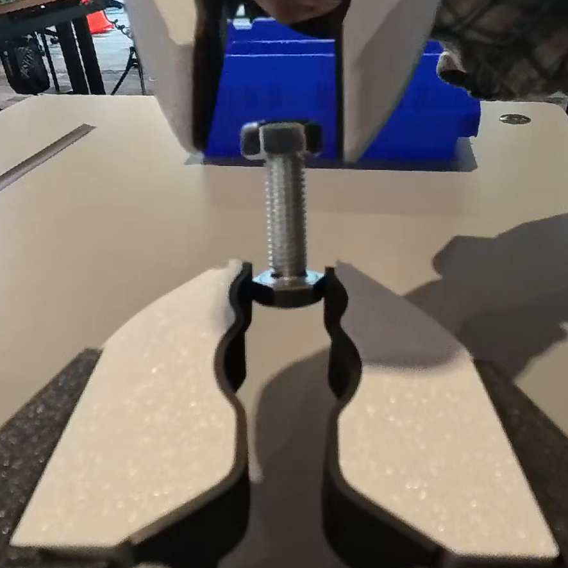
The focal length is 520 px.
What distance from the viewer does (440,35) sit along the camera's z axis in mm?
262

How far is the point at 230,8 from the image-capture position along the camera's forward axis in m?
0.127

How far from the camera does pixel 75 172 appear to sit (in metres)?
0.551

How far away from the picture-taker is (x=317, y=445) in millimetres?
245

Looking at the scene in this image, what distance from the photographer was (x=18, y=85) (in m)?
3.195

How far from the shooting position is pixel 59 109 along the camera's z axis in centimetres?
75.5

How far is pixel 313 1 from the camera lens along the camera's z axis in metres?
0.189
